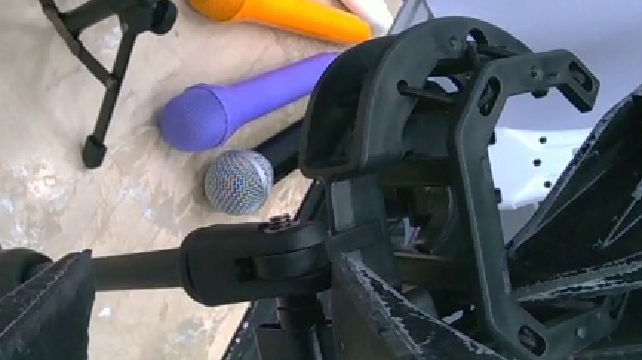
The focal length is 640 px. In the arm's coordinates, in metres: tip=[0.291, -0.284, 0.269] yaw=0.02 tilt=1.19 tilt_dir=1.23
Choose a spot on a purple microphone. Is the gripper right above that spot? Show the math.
Purple microphone: pixel (209, 110)
Where the gripper would land: (168, 266)
Gap right in the picture ~ 0.183 m
Gap up in the picture ~ 0.122 m
Picture right, in the arm's axes = (cos(yaw), sin(yaw)) = (cos(0.02), sin(0.02)) = (1.000, 0.020)
Picture up, in the arm's axes = (-sin(yaw), cos(yaw)) = (-0.020, 1.000)
Move = gap right * picture right + gap up * picture up = 0.183 * (1.000, 0.020) + 0.122 * (-0.020, 1.000) = (0.181, 0.126) m
New position = tip + move = (0.291, -0.284) + (0.181, 0.126) = (0.472, -0.158) m
Length of the move = sqrt(0.181**2 + 0.126**2) = 0.221 m
Lined up (within 0.02 m)? 0.221 >= 0.02, so no
